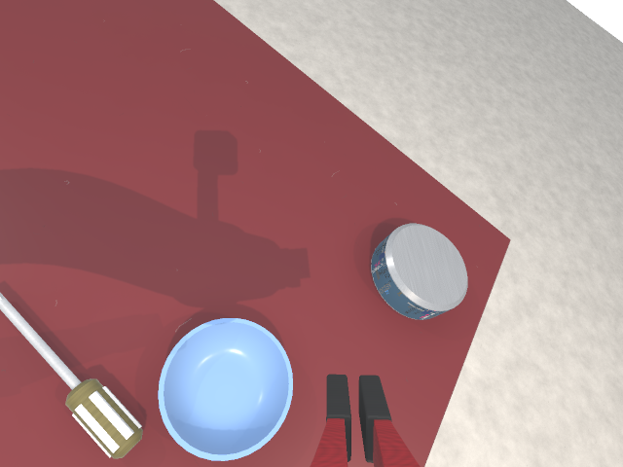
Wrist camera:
**How far above or below the gripper's pointing line does the can sit in the in-hand camera? Use a full sentence.**
Relative to where the jaws point in the wrist view, the can is 1.4 centimetres up.

**How far above or below the gripper's pointing line does the screwdriver sit in the in-hand camera? Use a full sentence.**
Relative to where the jaws point in the wrist view, the screwdriver is 3.6 centimetres down.

**How far above or below the gripper's pointing line does the surface at (261, 413) sit in the in-hand camera? Use a full sentence.**
Relative to where the jaws point in the wrist view, the surface at (261, 413) is 6.6 centimetres down.

**How far above or below the gripper's pointing line does the surface at (157, 129) sit in the in-hand camera? Use a full sentence.**
Relative to where the jaws point in the wrist view, the surface at (157, 129) is 14.0 centimetres up.

